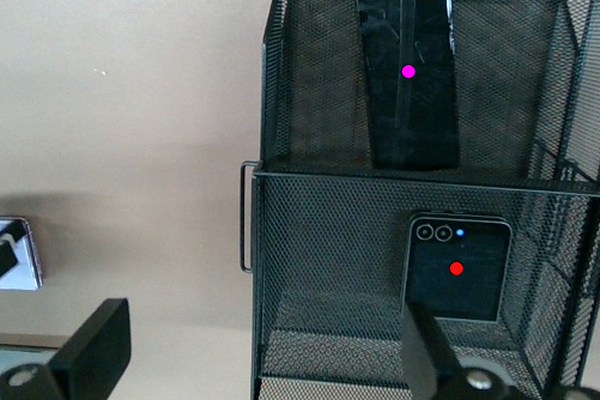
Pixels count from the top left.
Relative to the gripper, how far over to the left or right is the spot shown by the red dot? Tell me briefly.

Estimate: 125 millimetres right.

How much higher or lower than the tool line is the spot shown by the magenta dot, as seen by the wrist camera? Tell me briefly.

A correction of 93 millimetres up.

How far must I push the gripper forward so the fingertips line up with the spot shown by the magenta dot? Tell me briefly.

Around 205 millimetres forward.

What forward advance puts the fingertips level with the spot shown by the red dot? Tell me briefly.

The spot shown by the red dot: 165 millimetres.

